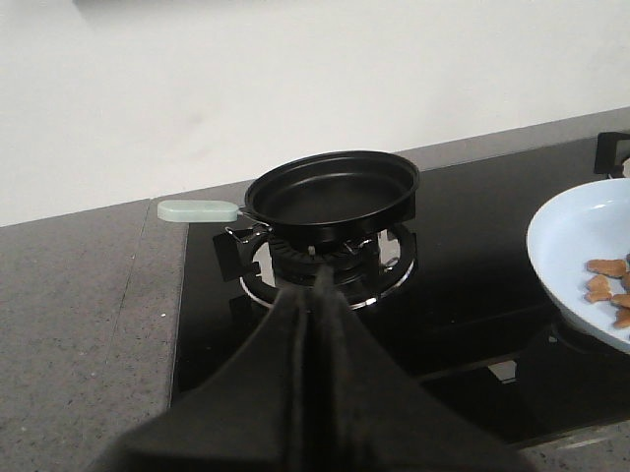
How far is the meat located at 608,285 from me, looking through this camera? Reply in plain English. Roughly 36.4 centimetres.
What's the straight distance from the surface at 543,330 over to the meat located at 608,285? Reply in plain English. 5.8 centimetres or so.
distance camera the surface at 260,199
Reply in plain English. Maybe 48.1 centimetres.
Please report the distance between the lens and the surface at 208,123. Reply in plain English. Roughly 68.3 centimetres from the viewpoint.
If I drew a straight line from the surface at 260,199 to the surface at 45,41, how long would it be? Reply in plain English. I get 35.9 centimetres.
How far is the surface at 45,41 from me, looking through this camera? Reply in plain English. Close to 59.7 centimetres.
